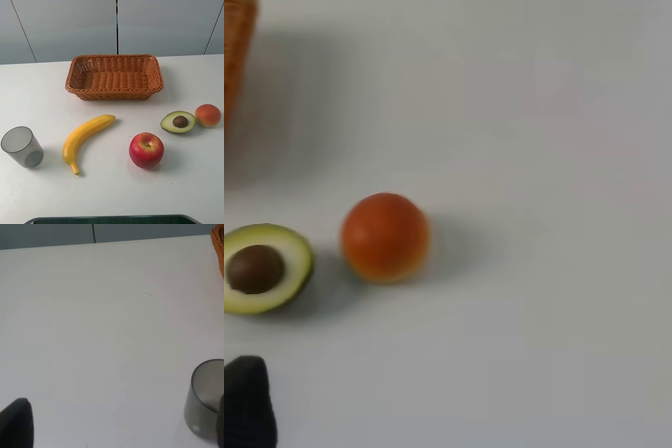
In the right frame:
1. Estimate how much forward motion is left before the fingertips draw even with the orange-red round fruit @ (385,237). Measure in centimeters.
Looks like 25.9 centimeters.
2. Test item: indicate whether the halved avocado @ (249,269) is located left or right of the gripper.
From what I can see, left.
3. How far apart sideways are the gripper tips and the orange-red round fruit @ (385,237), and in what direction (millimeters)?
Maybe 57 millimeters to the left.
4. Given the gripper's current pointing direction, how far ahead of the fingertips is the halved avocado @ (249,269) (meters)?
About 0.244 meters.
